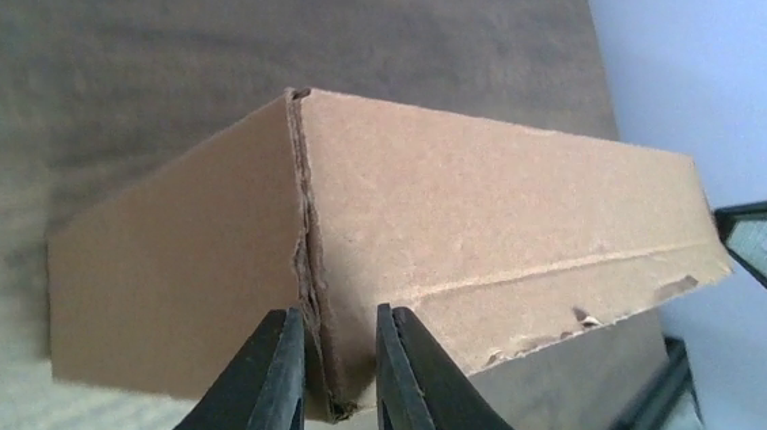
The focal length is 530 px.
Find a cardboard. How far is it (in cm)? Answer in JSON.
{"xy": [334, 205], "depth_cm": 10.1}
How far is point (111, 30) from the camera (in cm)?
27.2
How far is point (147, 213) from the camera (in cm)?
15.5
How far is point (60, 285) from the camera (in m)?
0.219
